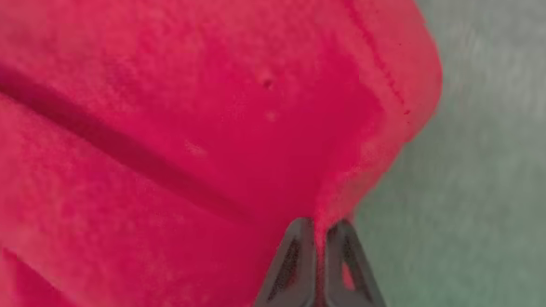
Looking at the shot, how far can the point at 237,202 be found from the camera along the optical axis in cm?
11.9

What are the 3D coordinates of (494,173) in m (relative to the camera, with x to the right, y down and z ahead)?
(0.060, 0.005, 0.119)

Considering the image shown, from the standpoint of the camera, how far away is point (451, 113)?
0.121 m

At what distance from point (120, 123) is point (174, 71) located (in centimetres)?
2.0

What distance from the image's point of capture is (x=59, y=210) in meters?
0.124

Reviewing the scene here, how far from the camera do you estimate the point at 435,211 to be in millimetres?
121

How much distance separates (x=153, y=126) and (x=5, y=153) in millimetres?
41

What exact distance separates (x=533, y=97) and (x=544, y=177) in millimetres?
22

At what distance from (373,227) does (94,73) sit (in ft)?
0.281

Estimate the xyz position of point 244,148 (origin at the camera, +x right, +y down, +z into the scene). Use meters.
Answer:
(-0.007, -0.001, 0.120)

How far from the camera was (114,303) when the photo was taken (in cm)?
11.9

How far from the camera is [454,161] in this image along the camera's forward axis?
12.0 cm

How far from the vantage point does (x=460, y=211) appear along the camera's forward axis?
0.120 meters

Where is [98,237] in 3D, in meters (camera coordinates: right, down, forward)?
(-0.044, 0.021, 0.122)

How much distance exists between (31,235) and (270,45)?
0.080 m

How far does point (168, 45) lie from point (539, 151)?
103 mm

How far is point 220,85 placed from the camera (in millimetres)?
121

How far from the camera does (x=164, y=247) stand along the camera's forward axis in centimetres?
12.0
